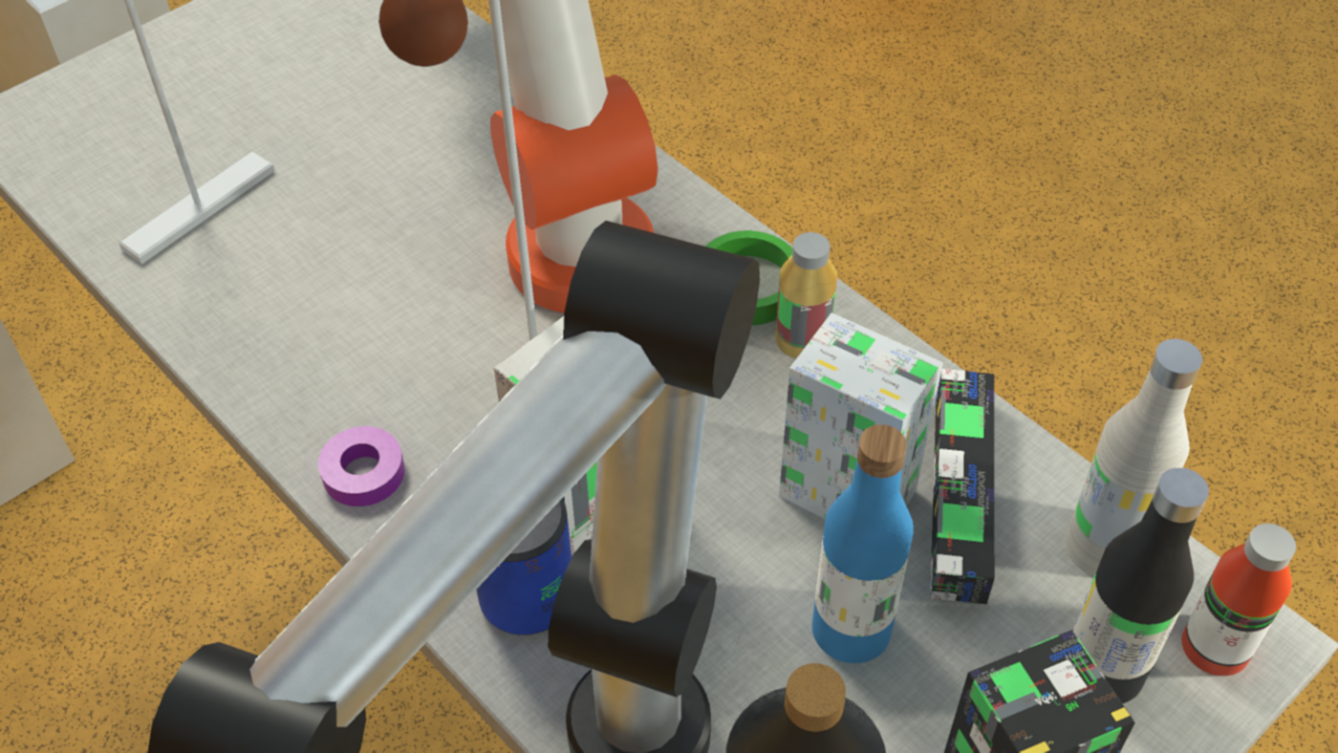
[INFO] estimated depth of the box near column 963, row 488: 1169 millimeters
[INFO] distance between the bottle near column 1134, row 455 and pixel column 1032, row 411: 1334 millimeters
[INFO] Euclidean the box near column 963, row 488–pixel column 929, row 398: 104 millimeters
[INFO] real distance pixel column 390, row 495 to pixel column 1256, row 349: 1703 millimeters
[INFO] estimated 3D distance, pixel column 829, row 302 to pixel column 868, row 629: 302 millimeters
[INFO] the bottle near column 1134, row 455 z-depth: 1050 millimeters
[INFO] distance camera to pixel column 829, row 302: 1257 millimeters
[INFO] distance from camera to pixel column 690, row 288: 771 millimeters
